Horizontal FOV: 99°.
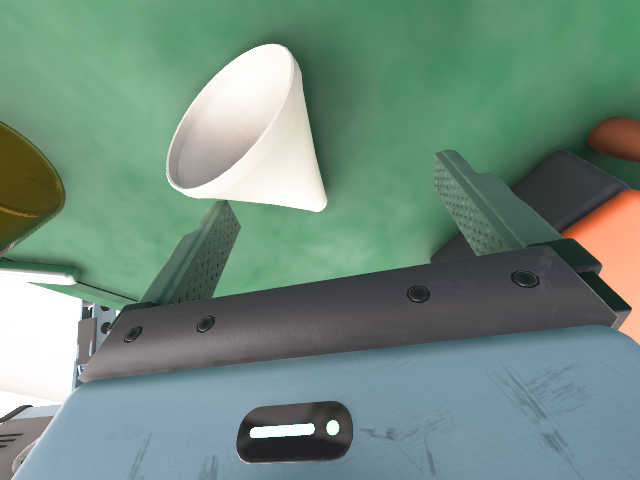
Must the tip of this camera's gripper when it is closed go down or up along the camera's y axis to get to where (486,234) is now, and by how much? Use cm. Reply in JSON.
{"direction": "down", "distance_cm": 2.4}

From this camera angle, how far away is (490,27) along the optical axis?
144 mm

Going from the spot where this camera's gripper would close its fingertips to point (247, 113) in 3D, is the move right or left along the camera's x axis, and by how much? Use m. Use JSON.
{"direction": "left", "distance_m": 0.049}

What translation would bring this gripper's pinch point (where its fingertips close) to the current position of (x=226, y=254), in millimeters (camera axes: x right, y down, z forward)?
(-53, 33, -8)

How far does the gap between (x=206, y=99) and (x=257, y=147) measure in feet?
0.28

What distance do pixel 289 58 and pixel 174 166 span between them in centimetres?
8.3

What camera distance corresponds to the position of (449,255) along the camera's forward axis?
0.22 meters

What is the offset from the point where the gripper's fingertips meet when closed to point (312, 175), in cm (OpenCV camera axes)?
(-0.9, -1.2, 1.1)

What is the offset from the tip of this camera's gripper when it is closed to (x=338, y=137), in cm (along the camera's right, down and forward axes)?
(0.8, -4.2, 3.1)

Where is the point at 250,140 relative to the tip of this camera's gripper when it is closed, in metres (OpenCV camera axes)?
(-0.049, -0.039, 0.028)

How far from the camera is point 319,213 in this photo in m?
0.22

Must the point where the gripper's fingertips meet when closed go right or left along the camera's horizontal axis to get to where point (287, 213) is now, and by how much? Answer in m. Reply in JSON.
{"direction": "left", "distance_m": 0.030}

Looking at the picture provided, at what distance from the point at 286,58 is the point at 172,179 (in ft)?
0.27

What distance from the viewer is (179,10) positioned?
0.14 meters

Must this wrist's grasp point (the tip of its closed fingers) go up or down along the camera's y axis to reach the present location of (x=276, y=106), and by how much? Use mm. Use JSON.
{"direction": "up", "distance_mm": 54}

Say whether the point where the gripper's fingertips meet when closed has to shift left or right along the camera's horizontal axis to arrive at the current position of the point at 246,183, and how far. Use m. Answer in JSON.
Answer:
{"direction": "left", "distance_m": 0.037}

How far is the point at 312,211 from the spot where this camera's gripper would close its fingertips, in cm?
6.9

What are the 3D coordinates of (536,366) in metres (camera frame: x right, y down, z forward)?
(0.033, 0.019, 0.042)

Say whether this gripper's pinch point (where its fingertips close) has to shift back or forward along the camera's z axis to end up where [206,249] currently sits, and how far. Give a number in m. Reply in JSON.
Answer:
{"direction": "back", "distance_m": 0.025}

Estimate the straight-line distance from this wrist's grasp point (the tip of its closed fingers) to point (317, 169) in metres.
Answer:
0.03
